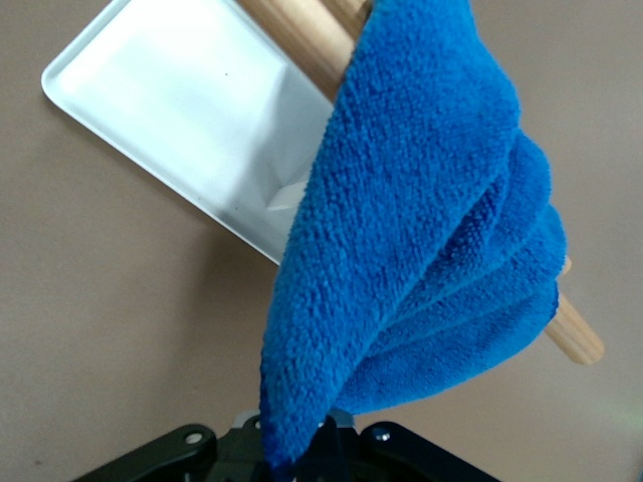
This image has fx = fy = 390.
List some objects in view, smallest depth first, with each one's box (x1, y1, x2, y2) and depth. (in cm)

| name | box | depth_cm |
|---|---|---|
| wooden stick | [237, 0, 605, 365] | 9.3 |
| white plastic tray | [42, 0, 332, 263] | 20.4 |

